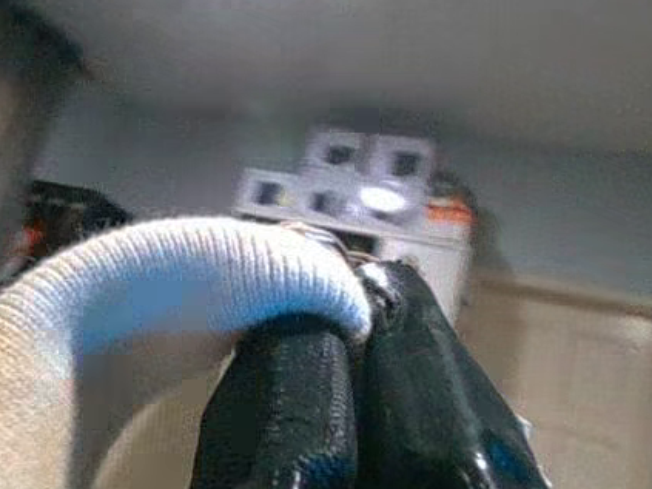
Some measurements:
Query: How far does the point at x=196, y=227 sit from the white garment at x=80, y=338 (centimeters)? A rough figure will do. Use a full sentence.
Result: Measured in 3D, the distance from the white garment at x=80, y=338 to the point at x=196, y=227 is 2 cm.
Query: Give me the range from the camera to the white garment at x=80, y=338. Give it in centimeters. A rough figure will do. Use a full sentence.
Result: The camera is separated from the white garment at x=80, y=338 by 7 cm.
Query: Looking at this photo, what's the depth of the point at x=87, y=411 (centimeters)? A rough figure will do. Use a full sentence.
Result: From the viewpoint of this photo, the point at x=87, y=411 is 7 cm away.
